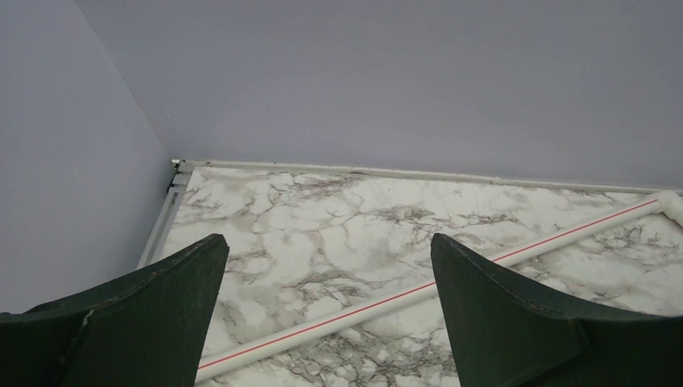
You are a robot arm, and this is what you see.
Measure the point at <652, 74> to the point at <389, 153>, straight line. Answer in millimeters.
376
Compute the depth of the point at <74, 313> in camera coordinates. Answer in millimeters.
66
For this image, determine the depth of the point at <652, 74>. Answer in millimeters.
454
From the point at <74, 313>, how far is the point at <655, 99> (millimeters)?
664
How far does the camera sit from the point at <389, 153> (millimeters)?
619
